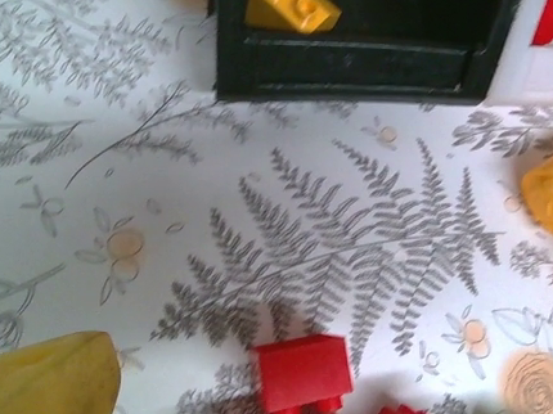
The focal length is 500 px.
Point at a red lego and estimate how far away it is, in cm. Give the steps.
Position in the image: (305, 372)
Edges: (261, 387), (348, 369)
Apparent size = sqrt((348 - 261)^2 + (387 - 369)^2) = 89 px
Actual size: about 3.1 cm
Distance = focal length * actual size / apparent size = 500 * 3.1 / 89 = 17.4 cm
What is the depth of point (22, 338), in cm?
17.7
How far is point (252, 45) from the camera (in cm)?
18.3
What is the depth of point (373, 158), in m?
0.238
